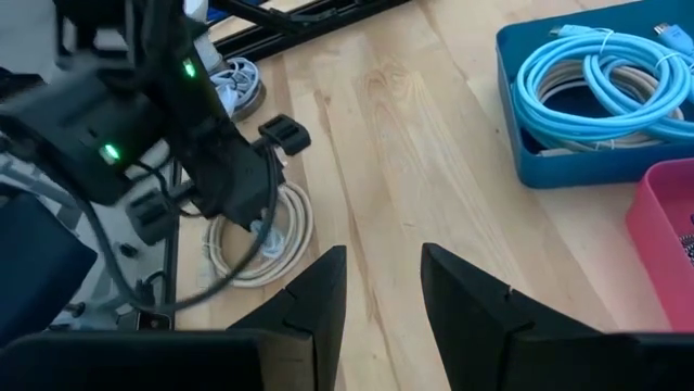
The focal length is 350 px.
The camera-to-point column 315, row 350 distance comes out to 5.8 cm.
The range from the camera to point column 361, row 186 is 42.2 cm.
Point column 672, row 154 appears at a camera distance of 30.4 cm.
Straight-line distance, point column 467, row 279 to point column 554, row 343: 3.2 cm.
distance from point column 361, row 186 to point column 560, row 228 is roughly 21.2 cm
